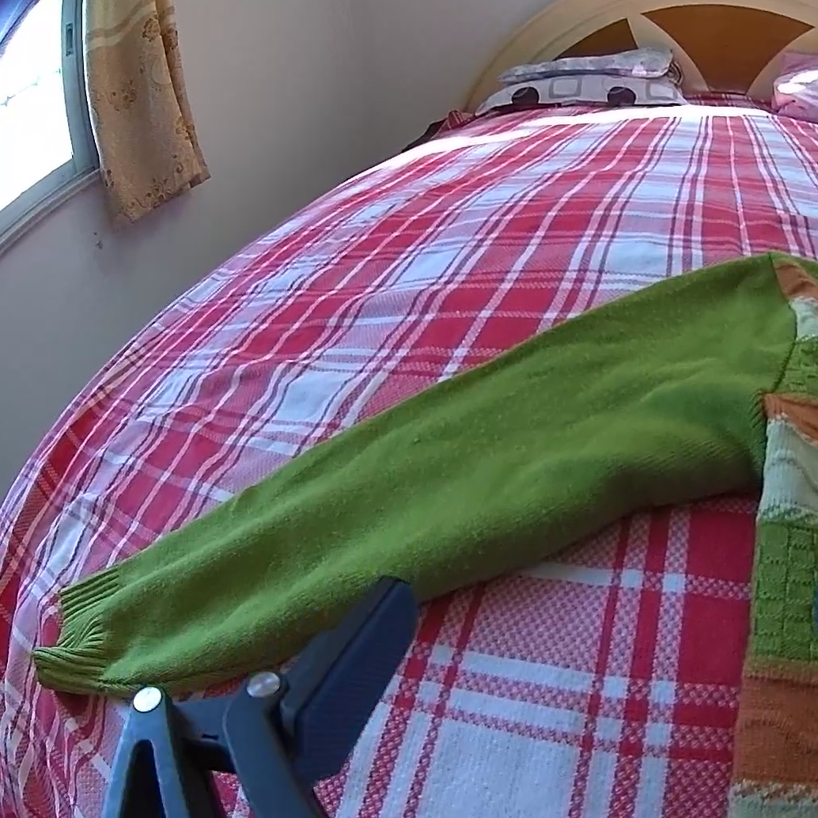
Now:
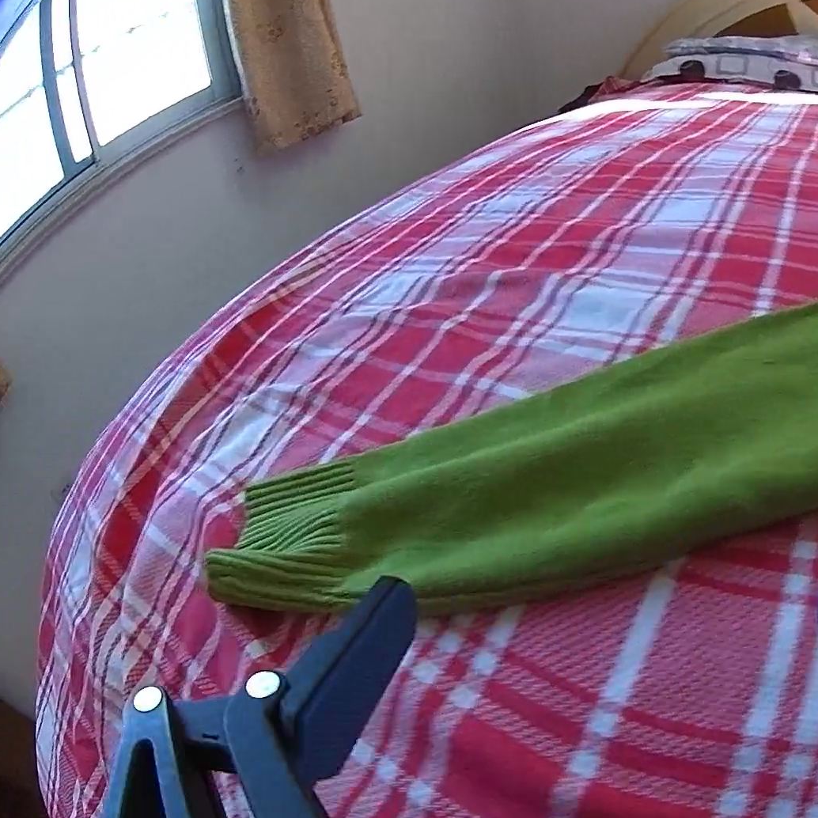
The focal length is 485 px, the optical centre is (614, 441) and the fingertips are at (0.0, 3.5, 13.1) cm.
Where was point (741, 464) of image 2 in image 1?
[355, 560]
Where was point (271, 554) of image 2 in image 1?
[68, 650]
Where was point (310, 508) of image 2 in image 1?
[91, 610]
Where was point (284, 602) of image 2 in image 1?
[80, 688]
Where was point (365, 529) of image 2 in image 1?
[116, 628]
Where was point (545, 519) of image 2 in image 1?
[214, 617]
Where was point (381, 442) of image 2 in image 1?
[139, 548]
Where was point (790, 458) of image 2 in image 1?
[404, 549]
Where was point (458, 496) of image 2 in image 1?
[160, 600]
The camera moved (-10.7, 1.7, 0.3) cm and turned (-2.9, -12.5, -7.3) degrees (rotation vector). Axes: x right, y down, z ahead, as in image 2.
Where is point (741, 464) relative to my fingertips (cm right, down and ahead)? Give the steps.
Match in image 1: (355, 560)
Lens distortion: too large to triangulate
Estimated depth ≈ 16.1 cm
Right of the camera = (x − centre x) × depth ÷ focal length = (741 − 614) × 16.1 ÷ 485 = 4.2 cm
Down from the camera = (y − centre y) × depth ÷ focal length = (464 − 441) × 16.1 ÷ 485 = 0.8 cm
From the fingertips = (right, down, depth) − fingertips = (4.2, 0.8, 16.1) − (0.0, 3.5, 13.1) = (4.2, -2.7, 3.0) cm
Between the fingers? no
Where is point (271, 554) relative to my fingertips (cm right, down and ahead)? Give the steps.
Match in image 1: (68, 650)
Lens distortion: too large to triangulate
Estimated depth ≈ 14.5 cm
Right of the camera ≈ -12.9 cm
Down from the camera ≈ 4.2 cm
From the fingertips = (right, down, depth) − fingertips = (-12.9, 4.2, 14.5) − (0.0, 3.5, 13.1) = (-12.9, 0.7, 1.4) cm
Between the fingers? no
